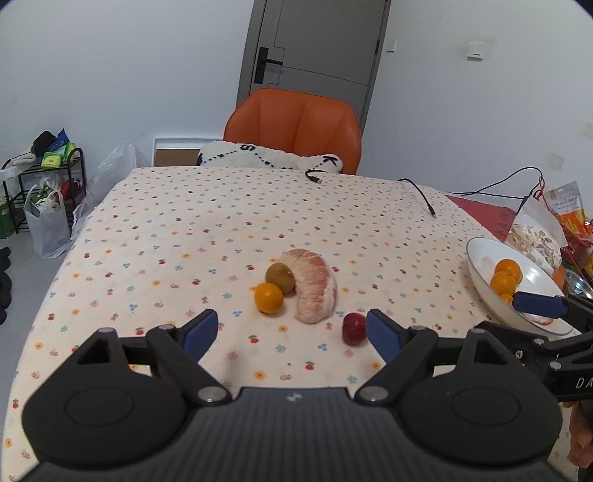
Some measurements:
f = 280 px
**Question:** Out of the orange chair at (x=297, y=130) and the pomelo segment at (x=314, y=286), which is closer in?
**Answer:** The pomelo segment is closer.

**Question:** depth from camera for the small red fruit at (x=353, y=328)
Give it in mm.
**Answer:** About 204 millimeters.

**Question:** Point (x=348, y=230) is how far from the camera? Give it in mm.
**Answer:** Looks like 378 millimeters.

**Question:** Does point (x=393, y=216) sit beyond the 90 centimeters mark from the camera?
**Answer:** No

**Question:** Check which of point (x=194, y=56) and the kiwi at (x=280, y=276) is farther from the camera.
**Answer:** I think point (x=194, y=56).

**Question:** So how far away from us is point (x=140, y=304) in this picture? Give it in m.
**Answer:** I'd say 0.203 meters.

